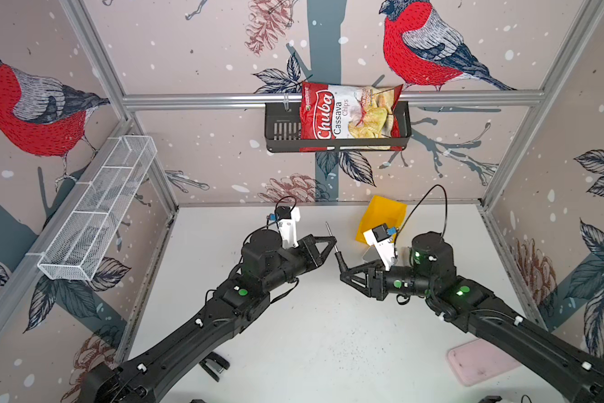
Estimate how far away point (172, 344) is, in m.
0.471
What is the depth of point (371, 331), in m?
0.917
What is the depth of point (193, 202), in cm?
126.5
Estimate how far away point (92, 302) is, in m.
0.845
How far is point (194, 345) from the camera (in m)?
0.483
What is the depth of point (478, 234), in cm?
115.7
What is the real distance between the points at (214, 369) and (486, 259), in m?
0.894
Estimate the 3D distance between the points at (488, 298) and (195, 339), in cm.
47.7
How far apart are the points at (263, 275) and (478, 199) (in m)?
1.019
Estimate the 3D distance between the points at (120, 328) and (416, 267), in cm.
84.8
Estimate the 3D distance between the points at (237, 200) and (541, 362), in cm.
104.7
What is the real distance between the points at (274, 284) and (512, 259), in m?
0.908
